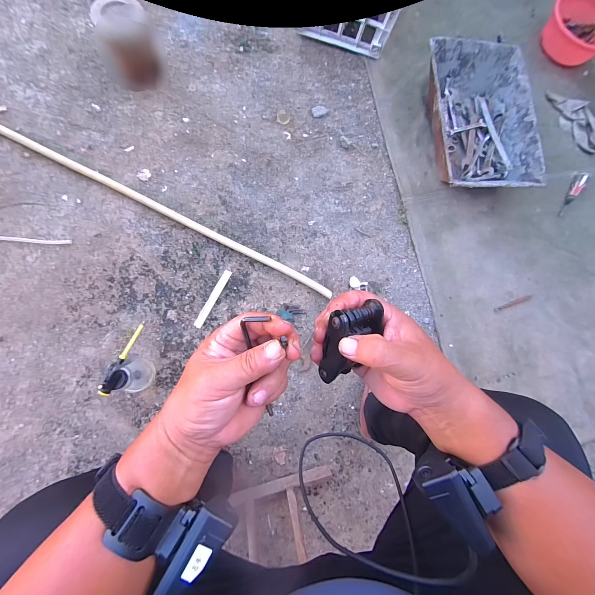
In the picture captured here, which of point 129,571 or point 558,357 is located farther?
point 558,357

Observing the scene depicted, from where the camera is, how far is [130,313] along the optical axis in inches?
27.45

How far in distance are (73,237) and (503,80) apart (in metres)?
1.322

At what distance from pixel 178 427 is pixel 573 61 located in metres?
1.483

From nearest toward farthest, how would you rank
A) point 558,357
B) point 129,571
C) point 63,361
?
point 129,571
point 63,361
point 558,357

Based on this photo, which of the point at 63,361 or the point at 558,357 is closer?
the point at 63,361

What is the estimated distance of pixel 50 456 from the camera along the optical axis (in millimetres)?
649

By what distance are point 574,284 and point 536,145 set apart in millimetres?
436

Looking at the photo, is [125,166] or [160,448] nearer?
[160,448]

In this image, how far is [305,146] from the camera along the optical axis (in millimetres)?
794

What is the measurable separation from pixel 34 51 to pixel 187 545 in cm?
114.7

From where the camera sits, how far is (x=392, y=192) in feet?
2.665

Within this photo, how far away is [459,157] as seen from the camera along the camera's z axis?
0.790 meters

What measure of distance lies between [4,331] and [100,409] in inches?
12.07

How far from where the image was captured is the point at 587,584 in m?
0.194

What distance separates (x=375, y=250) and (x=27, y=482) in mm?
1078

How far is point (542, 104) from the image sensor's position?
877 mm

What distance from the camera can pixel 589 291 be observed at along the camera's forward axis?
809mm

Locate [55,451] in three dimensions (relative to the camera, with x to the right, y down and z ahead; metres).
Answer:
(-0.602, 0.383, 0.652)

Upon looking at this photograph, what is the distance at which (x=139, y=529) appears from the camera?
0.196m

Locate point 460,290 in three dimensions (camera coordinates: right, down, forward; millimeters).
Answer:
(485, -22, 781)

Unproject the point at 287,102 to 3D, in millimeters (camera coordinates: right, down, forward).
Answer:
(-30, -594, 799)

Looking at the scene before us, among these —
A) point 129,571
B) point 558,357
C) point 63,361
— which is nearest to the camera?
point 129,571
